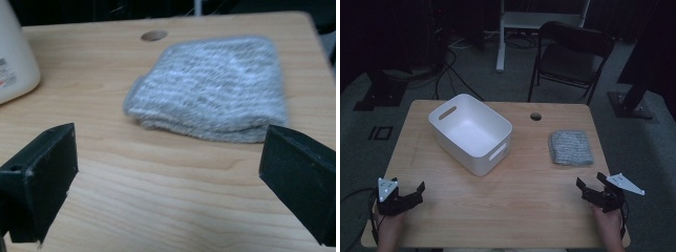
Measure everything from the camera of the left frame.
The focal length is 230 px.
How much is the width of the grey cloth near (x=212, y=89) (m)?
0.150
